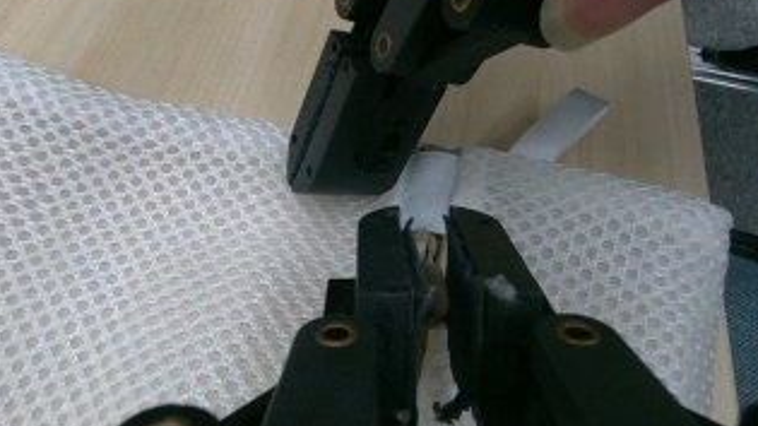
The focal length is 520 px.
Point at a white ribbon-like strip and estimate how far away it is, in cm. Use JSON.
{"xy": [561, 126], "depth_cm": 14.1}
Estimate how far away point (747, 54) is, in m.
1.126
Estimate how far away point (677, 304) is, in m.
0.125
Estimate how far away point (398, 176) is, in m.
0.131
